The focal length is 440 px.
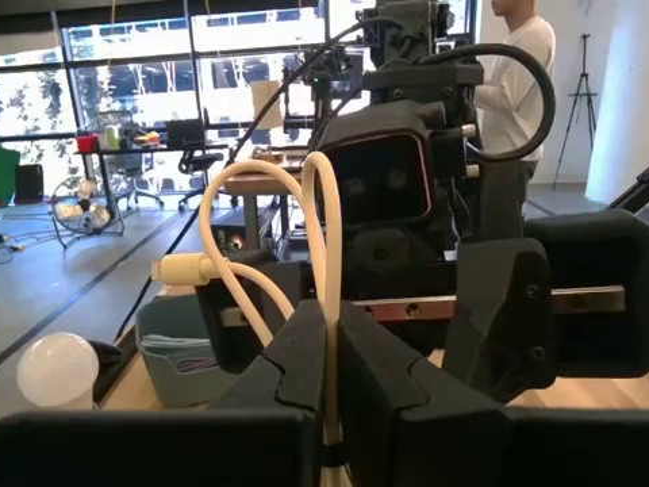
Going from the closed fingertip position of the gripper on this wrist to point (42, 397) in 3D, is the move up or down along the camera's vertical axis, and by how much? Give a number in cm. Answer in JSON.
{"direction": "down", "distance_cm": 9.7}

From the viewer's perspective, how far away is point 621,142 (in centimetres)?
392.2

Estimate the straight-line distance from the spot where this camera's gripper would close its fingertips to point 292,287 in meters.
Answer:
0.086

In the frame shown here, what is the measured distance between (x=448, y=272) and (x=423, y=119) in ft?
0.223

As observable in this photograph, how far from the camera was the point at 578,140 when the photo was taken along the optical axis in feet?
14.663

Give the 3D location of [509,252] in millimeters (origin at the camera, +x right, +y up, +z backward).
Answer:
(66, -3, -163)

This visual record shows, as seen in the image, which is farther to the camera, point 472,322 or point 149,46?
point 149,46

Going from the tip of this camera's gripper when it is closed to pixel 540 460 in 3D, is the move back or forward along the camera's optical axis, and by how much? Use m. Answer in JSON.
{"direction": "back", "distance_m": 0.072}

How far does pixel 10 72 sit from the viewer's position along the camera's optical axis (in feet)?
13.351

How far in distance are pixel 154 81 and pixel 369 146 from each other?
453.4cm

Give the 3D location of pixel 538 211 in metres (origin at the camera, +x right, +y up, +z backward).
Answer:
(1.777, 0.264, -3.797)

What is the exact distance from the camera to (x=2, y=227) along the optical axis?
13.148ft

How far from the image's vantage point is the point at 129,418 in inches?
1.33

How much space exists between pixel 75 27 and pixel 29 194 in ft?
5.579

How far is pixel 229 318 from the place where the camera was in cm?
19.7

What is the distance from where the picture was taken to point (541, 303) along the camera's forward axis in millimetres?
164

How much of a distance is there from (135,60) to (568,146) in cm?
432.3

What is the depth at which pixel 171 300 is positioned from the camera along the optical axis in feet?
1.829

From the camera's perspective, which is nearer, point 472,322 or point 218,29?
point 472,322

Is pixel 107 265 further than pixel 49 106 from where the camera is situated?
No

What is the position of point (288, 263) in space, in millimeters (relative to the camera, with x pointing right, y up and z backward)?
(-17, -9, -197)

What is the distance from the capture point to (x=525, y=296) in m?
0.161

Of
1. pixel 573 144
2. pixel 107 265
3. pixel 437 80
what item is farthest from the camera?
pixel 573 144

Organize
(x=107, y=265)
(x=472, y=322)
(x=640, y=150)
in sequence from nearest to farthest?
(x=472, y=322) → (x=107, y=265) → (x=640, y=150)

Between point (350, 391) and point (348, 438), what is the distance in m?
0.011

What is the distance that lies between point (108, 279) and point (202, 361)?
2910 mm

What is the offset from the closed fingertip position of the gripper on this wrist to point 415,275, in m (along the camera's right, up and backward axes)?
(0.039, 0.006, -0.086)
